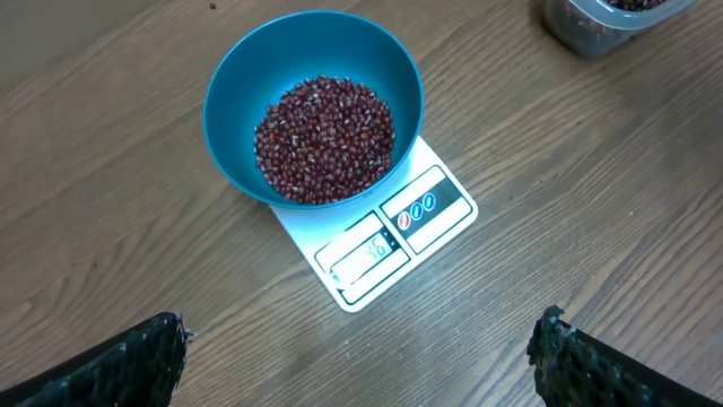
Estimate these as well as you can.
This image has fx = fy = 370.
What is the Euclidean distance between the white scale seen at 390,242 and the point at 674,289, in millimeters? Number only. 254
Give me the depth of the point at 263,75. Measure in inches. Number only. 12.8
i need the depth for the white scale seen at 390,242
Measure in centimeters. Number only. 32.9
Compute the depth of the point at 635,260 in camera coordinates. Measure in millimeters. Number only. 328
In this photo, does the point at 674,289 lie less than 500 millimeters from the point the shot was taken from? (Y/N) Y
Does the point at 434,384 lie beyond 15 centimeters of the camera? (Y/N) Y
